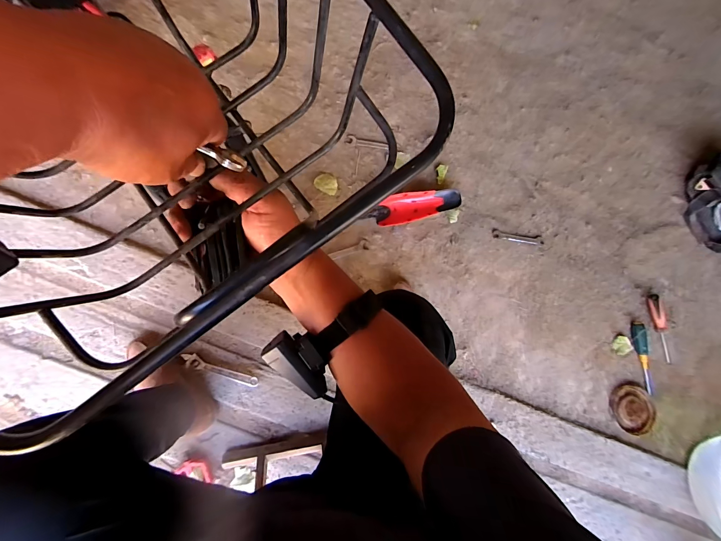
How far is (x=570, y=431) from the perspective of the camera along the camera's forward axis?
82.6 centimetres

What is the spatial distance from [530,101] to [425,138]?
395 millimetres

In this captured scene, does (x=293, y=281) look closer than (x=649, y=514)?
Yes

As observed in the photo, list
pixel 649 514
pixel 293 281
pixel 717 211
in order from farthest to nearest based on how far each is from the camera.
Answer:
1. pixel 717 211
2. pixel 649 514
3. pixel 293 281

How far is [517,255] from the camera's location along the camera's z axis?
0.924 metres

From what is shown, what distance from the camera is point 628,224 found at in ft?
3.196

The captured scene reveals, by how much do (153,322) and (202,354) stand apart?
153 mm

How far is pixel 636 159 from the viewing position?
101.1 cm

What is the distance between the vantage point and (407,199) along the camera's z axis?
0.934 metres

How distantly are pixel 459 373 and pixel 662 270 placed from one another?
66.2cm

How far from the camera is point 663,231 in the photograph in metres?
0.958

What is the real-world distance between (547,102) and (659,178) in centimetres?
40.6

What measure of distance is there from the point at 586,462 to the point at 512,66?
1.113 meters

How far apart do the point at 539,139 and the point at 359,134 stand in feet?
1.766

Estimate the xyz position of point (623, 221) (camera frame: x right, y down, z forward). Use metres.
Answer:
(0.770, -0.143, 0.978)

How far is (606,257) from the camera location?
0.940 m

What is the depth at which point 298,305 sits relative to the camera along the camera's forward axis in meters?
0.325

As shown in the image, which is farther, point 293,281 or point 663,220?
point 663,220

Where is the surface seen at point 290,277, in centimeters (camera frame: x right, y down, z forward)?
(-6.6, 0.7, 31.8)

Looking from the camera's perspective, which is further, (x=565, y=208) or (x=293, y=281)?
(x=565, y=208)

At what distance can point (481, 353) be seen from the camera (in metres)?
0.870

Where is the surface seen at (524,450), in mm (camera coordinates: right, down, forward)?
(407, 445, 829)

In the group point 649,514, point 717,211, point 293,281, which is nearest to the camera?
point 293,281
